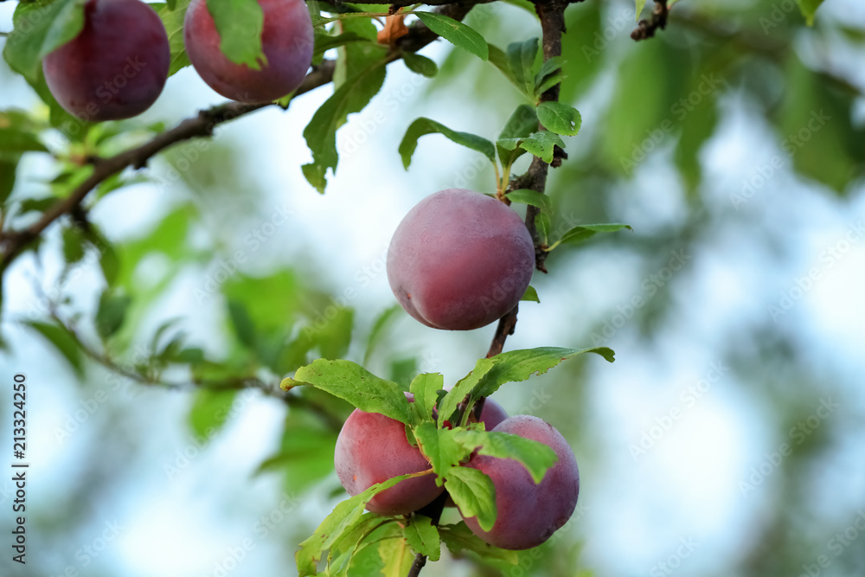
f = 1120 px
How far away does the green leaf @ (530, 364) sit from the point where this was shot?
321 mm.
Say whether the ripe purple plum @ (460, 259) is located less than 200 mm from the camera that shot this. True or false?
False.
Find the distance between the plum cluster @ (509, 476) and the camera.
319 mm.
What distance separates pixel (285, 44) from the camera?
303 mm.
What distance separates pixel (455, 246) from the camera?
333 mm.
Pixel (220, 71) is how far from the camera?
298 mm.
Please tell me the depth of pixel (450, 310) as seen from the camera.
336 mm.
